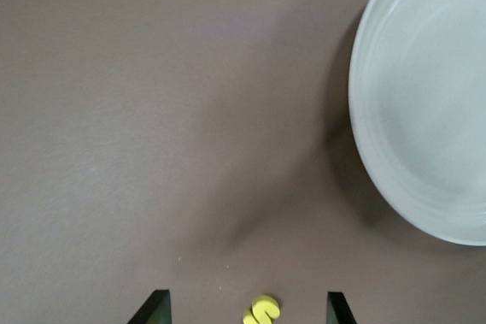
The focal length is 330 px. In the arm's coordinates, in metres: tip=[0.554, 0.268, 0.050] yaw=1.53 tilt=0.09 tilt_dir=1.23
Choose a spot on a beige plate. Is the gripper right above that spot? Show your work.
Beige plate: pixel (407, 184)
Spot straight below the gripper: (247, 259)
Offset right in the picture ≈ 0.105 m
Offset up in the picture ≈ 0.050 m
Picture right, in the arm's axes = (cos(yaw), sin(yaw)) = (cos(1.53), sin(1.53)) = (0.041, 0.999)
Picture up, in the arm's axes = (-sin(yaw), cos(yaw)) = (-0.999, 0.041)
Move = offset right × picture right + offset up × picture up = 0.105 × (0.041, 0.999) + 0.050 × (-0.999, 0.041) = (-0.046, 0.107) m
Goal = tip + move = (0.554, 0.268) + (-0.046, 0.107) = (0.508, 0.375) m
Length of the move = √((-0.046)² + 0.107²) = 0.116 m
Lined up (within 0.02 m)? 0.116 ≥ 0.02, so no
